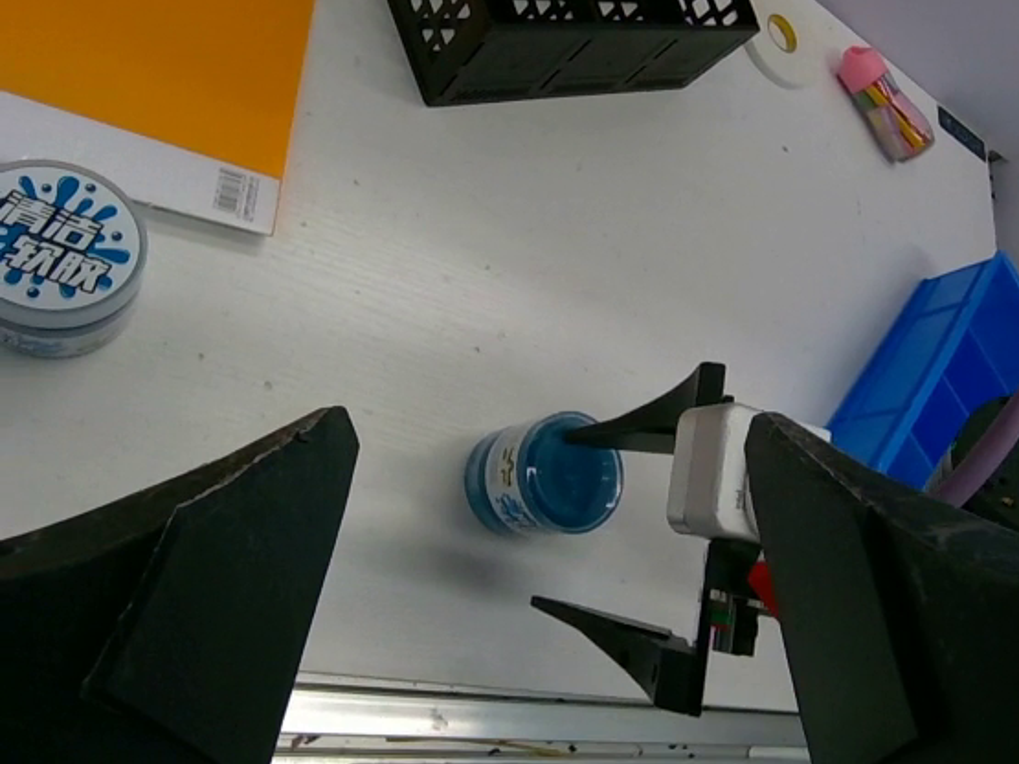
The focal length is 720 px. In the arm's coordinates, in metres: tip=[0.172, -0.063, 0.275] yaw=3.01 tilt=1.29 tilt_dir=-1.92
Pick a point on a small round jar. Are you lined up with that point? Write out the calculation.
Small round jar: pixel (533, 483)
Where the gripper would land if it went straight down: (249, 518)
Offset right in the image ≈ 0.114 m
Offset up in the image ≈ 0.019 m
Image right, in the arm's axes = (cos(yaw), sin(yaw)) = (cos(3.01), sin(3.01)) = (-0.991, 0.131)
Image up, in the arm's axes = (-sin(yaw), cos(yaw)) = (-0.131, -0.991)
Move = offset right · image right + offset up · image up = 0.114 · (-0.991, 0.131) + 0.019 · (-0.131, -0.991) = (-0.115, -0.004) m
Goal = tip + move = (0.172, -0.063) + (-0.115, -0.004) = (0.057, -0.067) m
Length of the move = √((-0.115)² + (-0.004)²) = 0.115 m
Lined up (within 0.02 m)? 0.115 ≥ 0.02, so no
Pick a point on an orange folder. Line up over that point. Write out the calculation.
Orange folder: pixel (156, 15)
Where the gripper would land if it went straight down: (249, 518)
Offset right in the image ≈ -0.087 m
Offset up in the image ≈ 0.253 m
Image right, in the arm's axes = (cos(yaw), sin(yaw)) = (cos(3.01), sin(3.01)) = (-0.991, 0.131)
Image up, in the arm's axes = (-sin(yaw), cos(yaw)) = (-0.131, -0.991)
Move = offset right · image right + offset up · image up = -0.087 · (-0.991, 0.131) + 0.253 · (-0.131, -0.991) = (0.053, -0.262) m
Goal = tip + move = (0.172, -0.063) + (0.053, -0.262) = (0.225, -0.325) m
Length of the move = √(0.053² + (-0.262)²) = 0.267 m
Lined up before the move (within 0.02 m)? 0.267 ≥ 0.02, so no
